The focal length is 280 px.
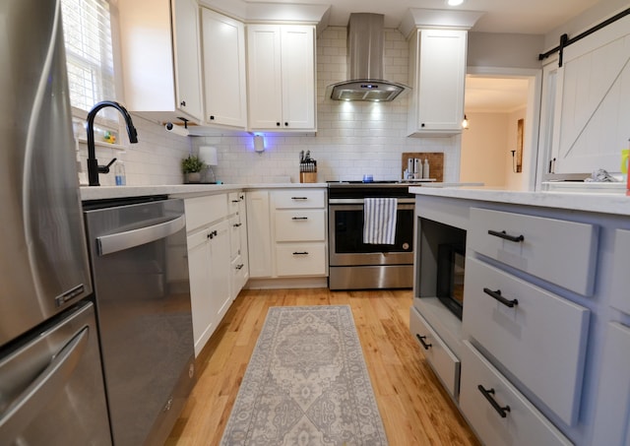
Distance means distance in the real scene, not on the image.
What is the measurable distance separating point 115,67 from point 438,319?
2.44 meters

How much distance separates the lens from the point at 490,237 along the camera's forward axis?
36.2 inches

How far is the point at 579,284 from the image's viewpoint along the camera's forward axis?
60cm

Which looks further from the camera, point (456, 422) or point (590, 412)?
point (456, 422)

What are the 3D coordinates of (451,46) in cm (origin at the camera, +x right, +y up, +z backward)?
(136, 176, -282)

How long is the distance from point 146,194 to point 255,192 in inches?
64.4

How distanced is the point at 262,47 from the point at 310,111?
72cm

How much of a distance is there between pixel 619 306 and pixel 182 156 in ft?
9.96

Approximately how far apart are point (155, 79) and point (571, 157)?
3923 mm

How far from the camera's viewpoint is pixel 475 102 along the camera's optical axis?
581 centimetres

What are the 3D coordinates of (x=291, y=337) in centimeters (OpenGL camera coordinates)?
(-15, -74, -182)

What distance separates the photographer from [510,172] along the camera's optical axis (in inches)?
254

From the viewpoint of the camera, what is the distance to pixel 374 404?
4.11 ft

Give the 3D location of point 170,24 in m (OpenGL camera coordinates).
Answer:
(-0.99, 1.36, -1.94)

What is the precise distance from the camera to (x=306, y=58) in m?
2.69

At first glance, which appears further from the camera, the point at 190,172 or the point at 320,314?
the point at 190,172

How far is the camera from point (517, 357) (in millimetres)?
785

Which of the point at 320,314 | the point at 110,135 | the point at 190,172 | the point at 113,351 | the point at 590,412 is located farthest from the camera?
the point at 190,172

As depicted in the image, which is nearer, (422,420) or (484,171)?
(422,420)

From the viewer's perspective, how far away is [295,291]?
105 inches

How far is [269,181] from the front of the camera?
10.2 ft

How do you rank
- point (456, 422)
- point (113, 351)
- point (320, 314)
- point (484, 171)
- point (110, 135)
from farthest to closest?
point (484, 171) > point (320, 314) > point (110, 135) > point (456, 422) > point (113, 351)

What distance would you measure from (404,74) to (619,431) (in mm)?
3277
